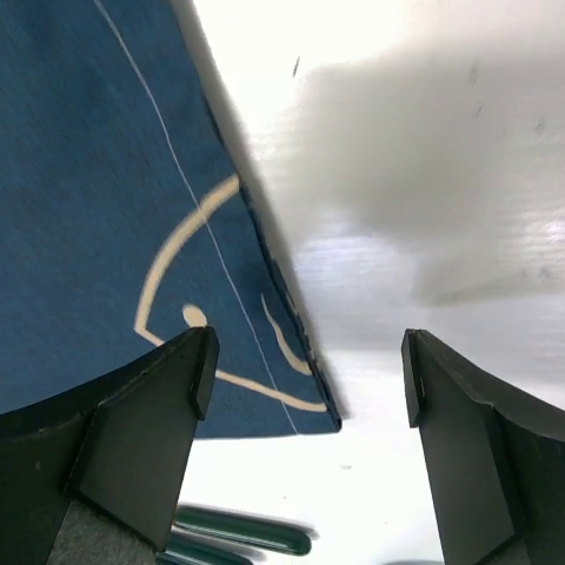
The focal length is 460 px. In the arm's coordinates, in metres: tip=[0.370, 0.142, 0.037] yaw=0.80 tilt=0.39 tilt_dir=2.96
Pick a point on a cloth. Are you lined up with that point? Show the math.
Cloth: pixel (86, 170)
Going straight down, the gripper lands at: (322, 303)
Error right in the image ≈ -0.079 m
Error up in the image ≈ 0.046 m
Image right, in the arm's axes = (cos(yaw), sin(yaw)) = (cos(0.80), sin(0.80)) = (0.697, 0.717)
Image up, in the arm's axes = (-sin(yaw), cos(yaw)) = (-0.717, 0.697)
Move = error right × image right + error up × image up = -0.079 × (0.697, 0.717) + 0.046 × (-0.717, 0.697) = (-0.088, -0.025) m
Goal = tip + move = (0.370, 0.142) + (-0.088, -0.025) = (0.282, 0.117) m
Distance to move = √((-0.088)² + (-0.025)²) = 0.091 m
Lined up (within 0.02 m)? 0.091 ≥ 0.02, so no
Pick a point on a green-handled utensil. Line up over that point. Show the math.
Green-handled utensil: pixel (272, 536)
Going straight down, the gripper lands at: (322, 303)
Error right in the image ≈ -0.029 m
Error up in the image ≈ -0.161 m
Image right, in the arm's axes = (cos(yaw), sin(yaw)) = (cos(0.80), sin(0.80)) = (0.697, 0.717)
Image up, in the arm's axes = (-sin(yaw), cos(yaw)) = (-0.717, 0.697)
Move = error right × image right + error up × image up = -0.029 × (0.697, 0.717) + (-0.161) × (-0.717, 0.697) = (0.095, -0.133) m
Goal = tip + move = (0.370, 0.142) + (0.095, -0.133) = (0.465, 0.009) m
Distance to move = √(0.095² + (-0.133)²) = 0.163 m
Already lined up (within 0.02 m)? 0.163 ≥ 0.02, so no
